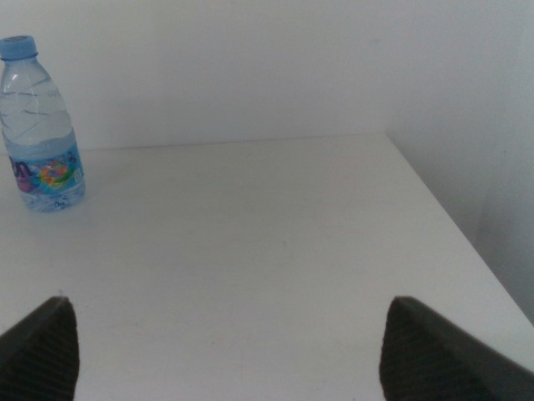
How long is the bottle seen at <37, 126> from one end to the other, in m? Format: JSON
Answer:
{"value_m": 0.169}
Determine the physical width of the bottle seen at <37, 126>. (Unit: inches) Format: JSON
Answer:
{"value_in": 2.5}
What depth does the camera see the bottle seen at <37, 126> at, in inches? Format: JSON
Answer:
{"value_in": 18.7}
